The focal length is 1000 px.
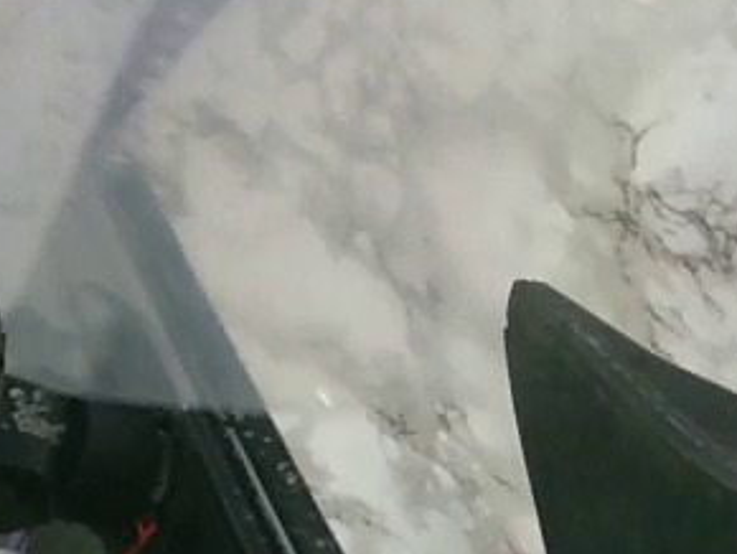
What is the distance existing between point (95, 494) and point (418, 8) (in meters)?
0.29

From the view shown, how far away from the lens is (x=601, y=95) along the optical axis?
44.0cm

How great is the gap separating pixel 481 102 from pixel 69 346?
0.938 feet

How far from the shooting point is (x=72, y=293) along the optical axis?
0.61 m

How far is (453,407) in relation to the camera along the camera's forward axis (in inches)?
16.94

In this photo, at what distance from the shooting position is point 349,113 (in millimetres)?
529

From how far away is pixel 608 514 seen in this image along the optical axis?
10.5cm

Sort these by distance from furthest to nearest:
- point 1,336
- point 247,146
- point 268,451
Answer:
point 247,146, point 268,451, point 1,336

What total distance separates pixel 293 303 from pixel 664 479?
16.56 inches

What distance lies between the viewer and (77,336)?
0.59 meters

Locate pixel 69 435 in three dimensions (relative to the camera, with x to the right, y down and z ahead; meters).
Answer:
(-0.137, 0.072, 0.456)

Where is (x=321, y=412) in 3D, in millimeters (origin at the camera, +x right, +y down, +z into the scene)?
(-23, 62, 471)

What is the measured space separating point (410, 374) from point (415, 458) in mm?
37

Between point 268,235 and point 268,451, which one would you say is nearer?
point 268,451

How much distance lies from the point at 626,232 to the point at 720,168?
4.3 cm

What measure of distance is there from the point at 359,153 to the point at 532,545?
0.22m

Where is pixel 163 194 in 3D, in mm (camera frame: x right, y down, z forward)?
(-125, -50, 600)

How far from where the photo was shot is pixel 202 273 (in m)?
0.56

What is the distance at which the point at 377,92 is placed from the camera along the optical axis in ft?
1.71

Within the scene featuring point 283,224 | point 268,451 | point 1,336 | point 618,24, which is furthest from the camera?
point 283,224

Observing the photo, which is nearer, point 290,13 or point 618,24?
point 618,24

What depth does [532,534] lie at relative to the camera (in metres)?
0.39
